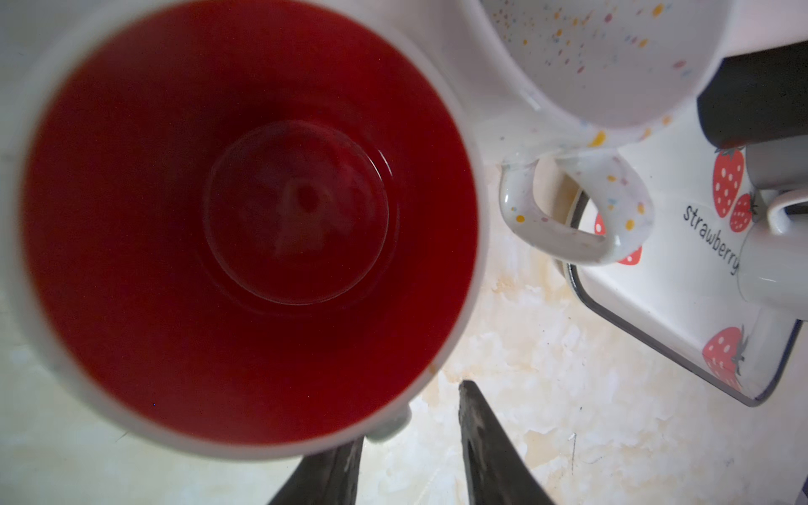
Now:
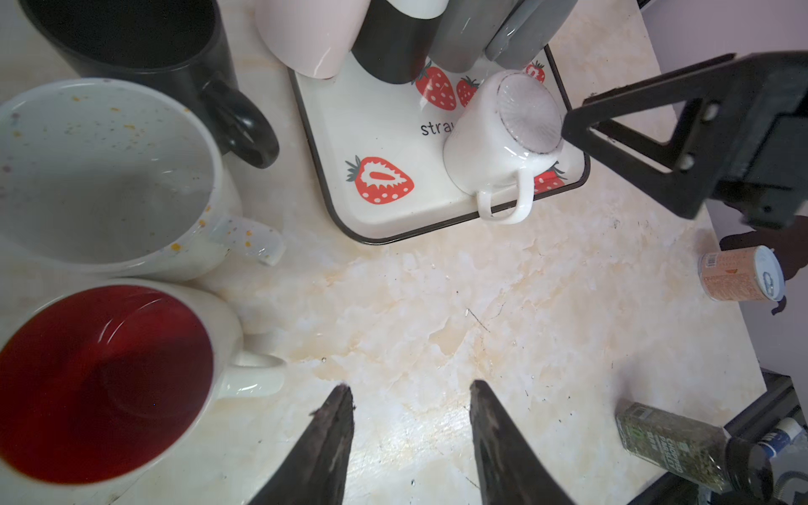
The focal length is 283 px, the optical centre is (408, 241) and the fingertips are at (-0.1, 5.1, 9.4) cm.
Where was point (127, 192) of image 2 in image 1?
out of view
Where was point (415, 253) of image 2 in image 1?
[583, 333]
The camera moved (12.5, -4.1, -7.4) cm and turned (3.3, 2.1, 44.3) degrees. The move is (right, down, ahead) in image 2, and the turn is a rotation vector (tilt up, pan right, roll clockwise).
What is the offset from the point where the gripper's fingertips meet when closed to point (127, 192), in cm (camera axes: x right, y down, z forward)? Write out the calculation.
Match in image 1: out of view, so can't triangulate
Depth ≈ 19.8 cm
Right of the camera ≈ -19.8 cm
Down from the camera ≈ -3.1 cm
From the fingertips = (right, down, depth) − fingertips = (-19.8, -3.1, 19.8) − (-0.1, 5.1, 9.4) = (-19.7, -8.2, 10.4) cm
If I closed now, would that point be between the fingertips? no
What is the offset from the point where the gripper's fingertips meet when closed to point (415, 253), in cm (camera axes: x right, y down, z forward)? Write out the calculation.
Match in image 1: (583, 333)
Lens distortion: small
Without the rotation = (583, 333) rotated by (-3.3, -2.1, -44.3) degrees = (591, 204)
Disparity in x = 591 − 415 = 176 px
Pixels from centre = 591 − 408 = 183 px
Depth = (focal length × move right − pixels from centre × move ahead) ÷ disparity = (283 × 12.5 − 183 × (-7.4)) ÷ 176 = (3537.5 − (-1354.2)) ÷ 176 = 4891.7 ÷ 176 = 27.8 cm
Right of the camera = (x − centre x) × depth ÷ focal length = (415 − 408) × 27.8 ÷ 283 = 0.7 cm
Down from the camera = (y − centre y) × depth ÷ focal length = (253 − 241) × 27.8 ÷ 283 = 1.2 cm
From the fingertips = (right, down, depth) − fingertips = (0.7, 1.2, 27.8) − (-0.1, 5.1, 9.4) = (0.8, -3.9, 18.4) cm
If I closed now, would that point be between the fingertips? no
